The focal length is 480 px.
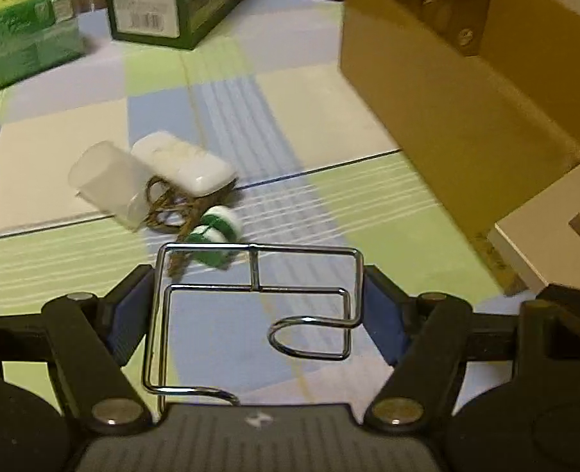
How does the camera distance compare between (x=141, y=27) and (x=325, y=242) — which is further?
(x=141, y=27)

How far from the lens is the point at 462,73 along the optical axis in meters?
0.307

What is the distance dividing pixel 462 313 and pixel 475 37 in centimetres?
56.4

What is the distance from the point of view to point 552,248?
18.5cm

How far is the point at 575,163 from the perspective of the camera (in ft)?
0.764

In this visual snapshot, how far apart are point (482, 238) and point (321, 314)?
13.3 centimetres

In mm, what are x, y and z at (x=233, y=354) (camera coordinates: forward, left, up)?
(296, 34, -75)

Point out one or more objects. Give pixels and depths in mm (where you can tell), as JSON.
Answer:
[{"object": "white case", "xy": [185, 164], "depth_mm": 371}, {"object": "bent chrome wire rack", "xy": [252, 314]}, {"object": "checked tablecloth", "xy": [27, 160], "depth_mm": 408}, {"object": "translucent cup", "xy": [108, 176], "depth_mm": 360}, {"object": "green-and-white bottle", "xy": [217, 237]}]

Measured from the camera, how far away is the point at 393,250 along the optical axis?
359mm

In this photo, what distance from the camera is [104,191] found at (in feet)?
1.184

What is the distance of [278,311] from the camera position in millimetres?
319

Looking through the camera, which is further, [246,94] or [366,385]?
[246,94]

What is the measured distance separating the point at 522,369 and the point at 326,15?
0.671 metres

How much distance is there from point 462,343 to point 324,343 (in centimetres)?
22.3

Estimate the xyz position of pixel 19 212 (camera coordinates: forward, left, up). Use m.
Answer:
(0.364, 0.230, 0.013)

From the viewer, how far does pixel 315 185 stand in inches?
15.98

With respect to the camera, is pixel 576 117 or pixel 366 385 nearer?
pixel 366 385

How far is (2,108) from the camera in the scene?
1.512 feet
